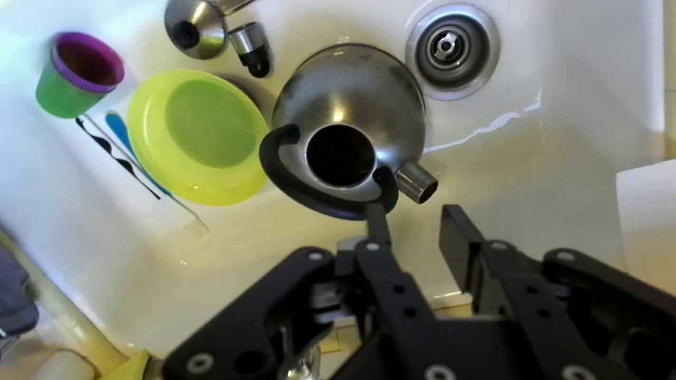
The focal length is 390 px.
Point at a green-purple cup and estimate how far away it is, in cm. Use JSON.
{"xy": [73, 78], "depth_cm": 45.3}
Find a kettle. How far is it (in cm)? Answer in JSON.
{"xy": [354, 84], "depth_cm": 39.7}
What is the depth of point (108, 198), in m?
0.61
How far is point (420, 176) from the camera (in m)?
0.41
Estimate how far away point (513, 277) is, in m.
0.10
